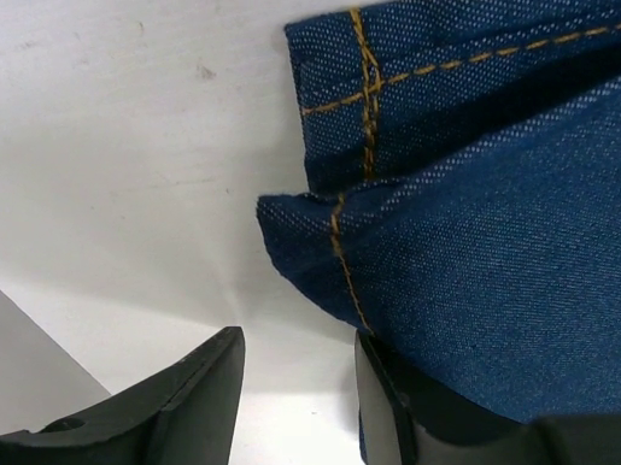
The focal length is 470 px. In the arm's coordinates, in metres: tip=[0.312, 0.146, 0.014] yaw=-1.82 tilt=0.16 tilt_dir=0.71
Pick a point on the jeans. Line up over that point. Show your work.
Jeans: at (498, 218)
Going straight down, the gripper lands at: (298, 329)
Offset right in the image ≈ 0.048 m
Offset up in the image ≈ 0.054 m
Image right, in the arm's axes = (cos(yaw), sin(yaw)) = (cos(-1.82), sin(-1.82)) = (-0.247, -0.969)
Image up, in the arm's axes = (-sin(yaw), cos(yaw)) = (0.969, -0.247)
Move = offset right * image right + offset up * image up = 0.048 * (-0.247, -0.969) + 0.054 * (0.969, -0.247) = (0.040, -0.060) m
New position = tip + move = (0.312, 0.146) + (0.040, -0.060) = (0.352, 0.086) m
Length of the move = sqrt(0.040^2 + (-0.060)^2) = 0.072 m
Already lined up (within 0.02 m)? 0.072 >= 0.02, so no
